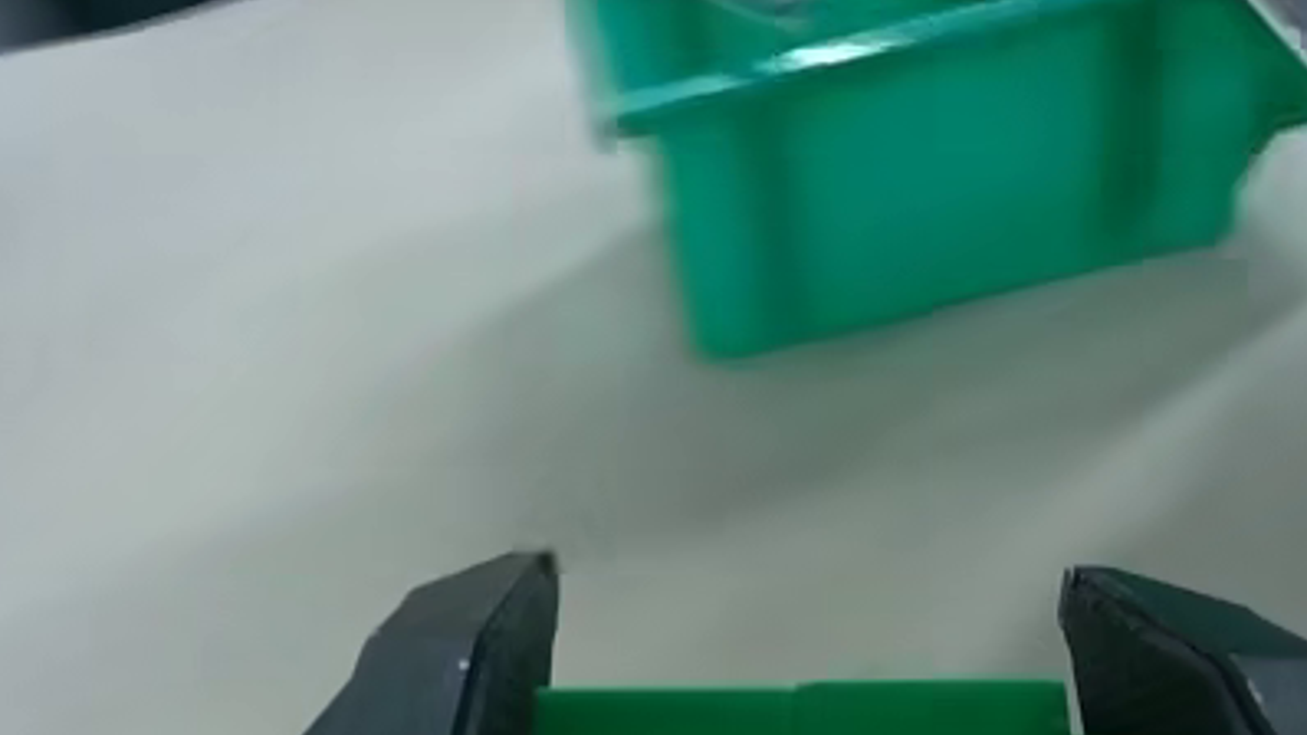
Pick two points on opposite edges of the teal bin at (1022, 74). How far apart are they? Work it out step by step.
True size ≈ 13.4 cm
Edges: (656, 158), (1264, 20)
Size in pixels = sqrt((1264 - 656)^2 + (158 - 20)^2) = 623 px
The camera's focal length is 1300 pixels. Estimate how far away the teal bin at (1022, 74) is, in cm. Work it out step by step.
Depth = focal length * true size / size in pixels = 1300 * 13.4 / 623 = 28.0 cm
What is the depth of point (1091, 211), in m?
0.309
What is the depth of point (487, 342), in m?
0.369
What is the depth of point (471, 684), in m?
0.081
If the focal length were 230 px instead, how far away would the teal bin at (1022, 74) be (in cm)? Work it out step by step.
Depth = focal length * true size / size in pixels = 230 * 13.4 / 623 = 4.9 cm
